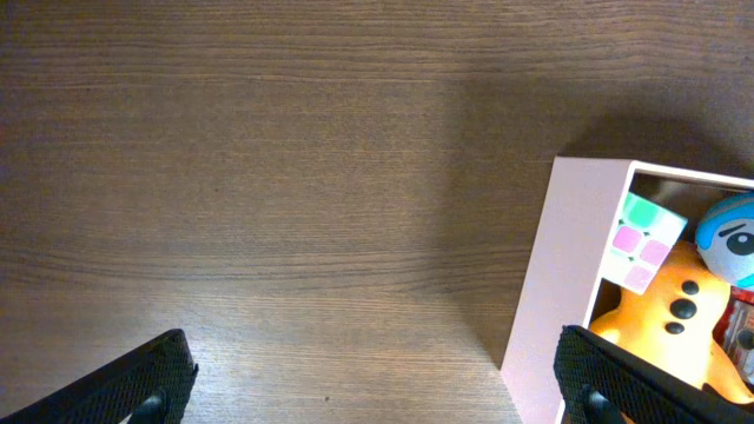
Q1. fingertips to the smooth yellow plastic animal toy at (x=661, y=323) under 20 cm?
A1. nope

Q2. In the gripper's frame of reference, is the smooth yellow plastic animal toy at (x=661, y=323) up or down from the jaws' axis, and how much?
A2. 10.5 cm down

